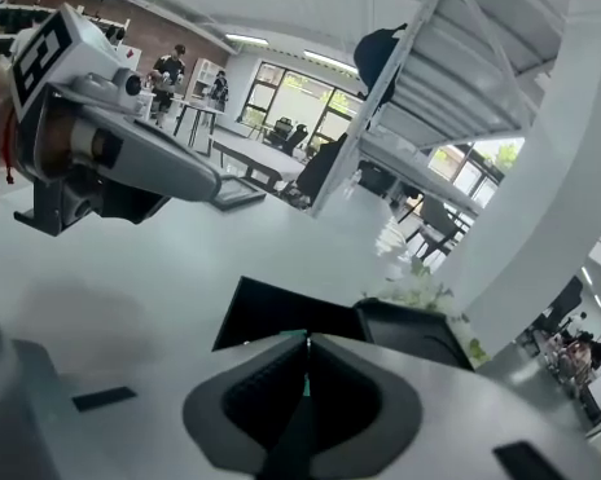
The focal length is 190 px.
Question: How far does the camera sit from the point at 267,254? Answer in m. Reply in plain English.
Answer: Around 0.306 m.

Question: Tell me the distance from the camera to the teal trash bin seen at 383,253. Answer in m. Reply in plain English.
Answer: I'd need a view that shows the teal trash bin, and this one doesn't.

Question: Point to a black box, then give the depth in m.
Answer: 279,313, 0.182 m

